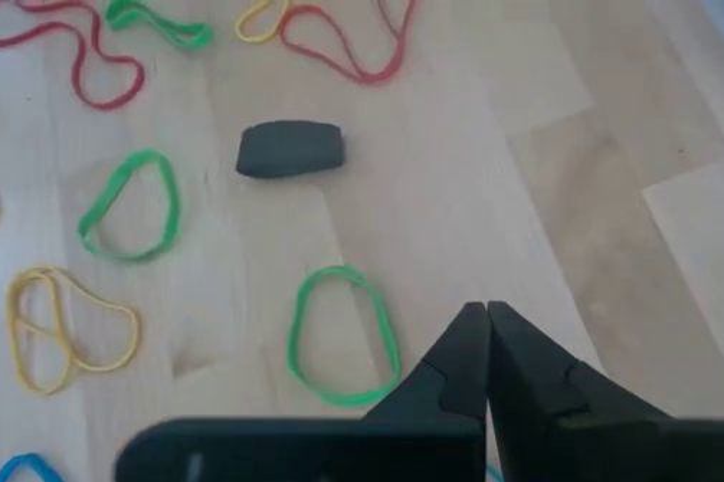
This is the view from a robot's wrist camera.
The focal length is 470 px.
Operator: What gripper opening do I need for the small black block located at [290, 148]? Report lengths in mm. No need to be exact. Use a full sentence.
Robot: The width of the small black block located at [290, 148] is 26 mm.
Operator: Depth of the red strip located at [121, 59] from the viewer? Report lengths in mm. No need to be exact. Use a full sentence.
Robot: The image puts the red strip located at [121, 59] at a depth of 272 mm.
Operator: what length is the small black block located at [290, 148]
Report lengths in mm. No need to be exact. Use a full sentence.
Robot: Based on the photo, the length of the small black block located at [290, 148] is estimated at 51 mm.
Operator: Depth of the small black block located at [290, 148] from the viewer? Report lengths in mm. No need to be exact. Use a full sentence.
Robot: The z-distance from the camera to the small black block located at [290, 148] is 224 mm.
